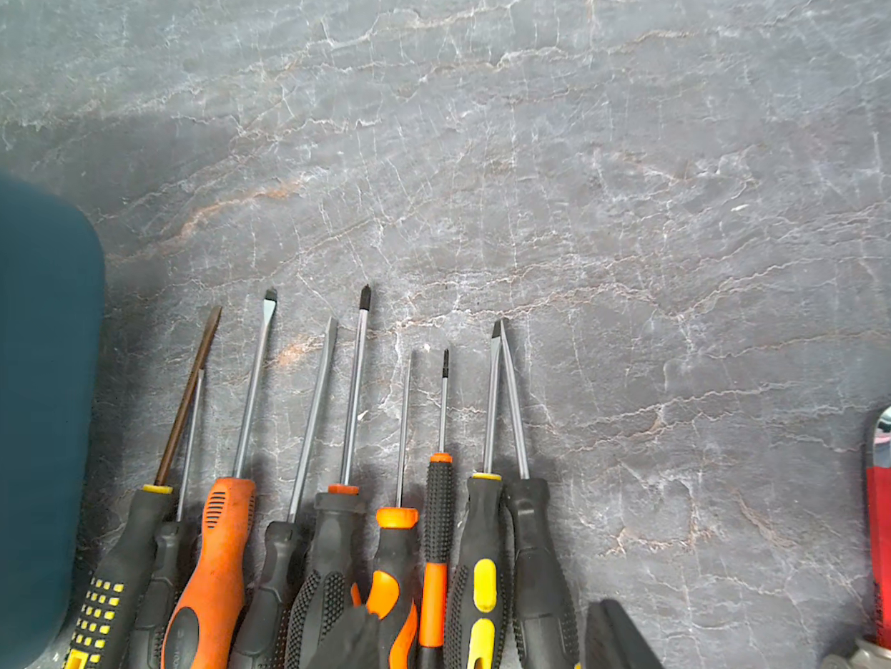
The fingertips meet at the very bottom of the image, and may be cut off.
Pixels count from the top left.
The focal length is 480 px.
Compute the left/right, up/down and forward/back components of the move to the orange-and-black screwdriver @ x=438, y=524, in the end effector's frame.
left by 24 mm / down by 71 mm / forward by 108 mm
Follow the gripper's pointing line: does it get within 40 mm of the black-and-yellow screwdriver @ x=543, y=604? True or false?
false
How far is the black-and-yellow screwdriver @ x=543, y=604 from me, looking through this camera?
197 mm
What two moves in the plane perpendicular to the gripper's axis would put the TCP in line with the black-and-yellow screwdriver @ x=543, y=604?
right by 21 mm / down by 80 mm
